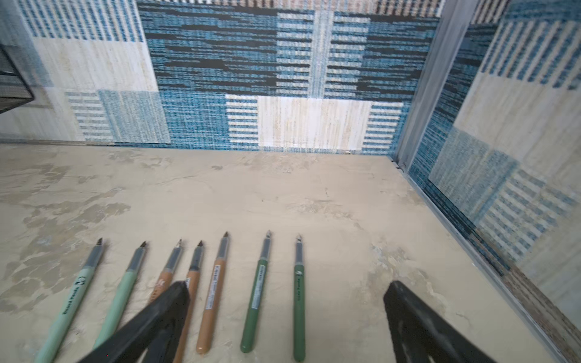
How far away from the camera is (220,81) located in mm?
433

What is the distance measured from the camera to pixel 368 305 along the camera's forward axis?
21.1 cm

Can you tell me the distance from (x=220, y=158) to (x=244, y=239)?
0.212m

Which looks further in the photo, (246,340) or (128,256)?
(128,256)

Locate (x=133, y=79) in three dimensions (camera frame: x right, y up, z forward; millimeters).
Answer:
(-322, 195, 428)

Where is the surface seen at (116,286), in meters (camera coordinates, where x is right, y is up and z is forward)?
(-0.179, -0.106, 0.214)

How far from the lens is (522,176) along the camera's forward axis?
0.860 ft

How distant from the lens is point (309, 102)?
0.454m

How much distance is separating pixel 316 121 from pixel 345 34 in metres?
0.165

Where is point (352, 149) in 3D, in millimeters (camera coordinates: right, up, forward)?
(163, 68, 509)

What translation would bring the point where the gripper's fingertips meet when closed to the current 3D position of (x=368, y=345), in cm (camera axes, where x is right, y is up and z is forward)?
(7.4, -9.0, 8.9)

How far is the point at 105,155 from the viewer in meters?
0.421

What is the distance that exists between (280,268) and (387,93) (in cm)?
40.9

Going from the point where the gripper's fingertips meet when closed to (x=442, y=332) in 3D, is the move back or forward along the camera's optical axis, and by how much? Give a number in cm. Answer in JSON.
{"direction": "back", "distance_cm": 2.9}

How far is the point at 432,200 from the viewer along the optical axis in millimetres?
414

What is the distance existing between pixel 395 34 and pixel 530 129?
0.857 ft

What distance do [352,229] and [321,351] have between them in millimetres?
151

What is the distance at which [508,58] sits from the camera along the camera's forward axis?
284 millimetres

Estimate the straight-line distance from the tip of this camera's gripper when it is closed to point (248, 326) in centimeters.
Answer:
12.1

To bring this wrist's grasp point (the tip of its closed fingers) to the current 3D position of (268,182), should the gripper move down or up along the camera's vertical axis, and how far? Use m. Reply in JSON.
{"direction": "up", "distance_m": 0.044}

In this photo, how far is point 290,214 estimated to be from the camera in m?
0.311

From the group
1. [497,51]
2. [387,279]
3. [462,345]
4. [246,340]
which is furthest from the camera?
[497,51]

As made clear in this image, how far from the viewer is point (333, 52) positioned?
40.8cm

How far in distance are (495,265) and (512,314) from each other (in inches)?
4.03

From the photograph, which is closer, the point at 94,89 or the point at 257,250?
the point at 257,250

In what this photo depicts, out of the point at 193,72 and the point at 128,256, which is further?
the point at 193,72

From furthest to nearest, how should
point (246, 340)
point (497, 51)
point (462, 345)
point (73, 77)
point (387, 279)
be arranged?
point (73, 77) > point (497, 51) > point (387, 279) > point (246, 340) > point (462, 345)
